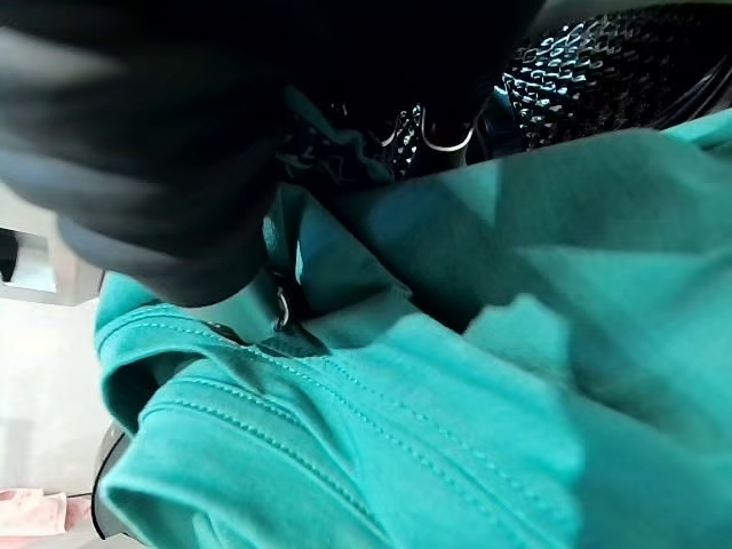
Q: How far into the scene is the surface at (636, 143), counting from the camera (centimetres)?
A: 11.7 cm
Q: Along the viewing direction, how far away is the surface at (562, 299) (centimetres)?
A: 10.2 cm
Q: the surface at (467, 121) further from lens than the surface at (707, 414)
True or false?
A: true
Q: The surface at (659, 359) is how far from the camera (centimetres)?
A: 9.3 cm
